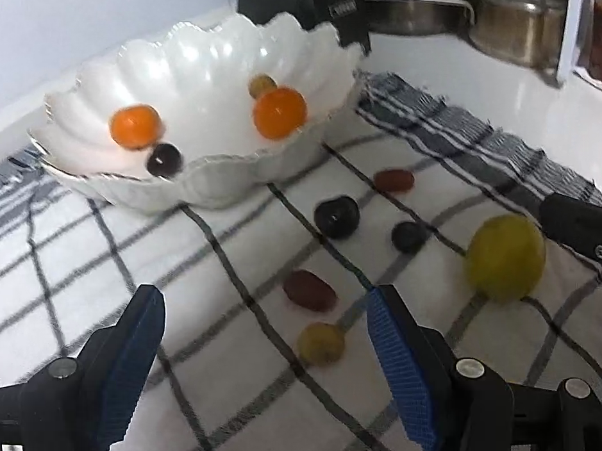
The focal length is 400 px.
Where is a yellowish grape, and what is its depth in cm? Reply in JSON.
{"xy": [322, 343], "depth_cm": 17.9}
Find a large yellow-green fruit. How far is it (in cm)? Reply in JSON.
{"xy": [506, 258], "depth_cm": 17.5}
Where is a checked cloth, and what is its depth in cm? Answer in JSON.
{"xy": [13, 267], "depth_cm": 26.6}
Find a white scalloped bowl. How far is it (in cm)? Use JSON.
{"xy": [200, 69], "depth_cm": 41.9}
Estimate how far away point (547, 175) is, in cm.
25.2
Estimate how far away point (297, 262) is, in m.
0.239
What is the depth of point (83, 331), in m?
0.218
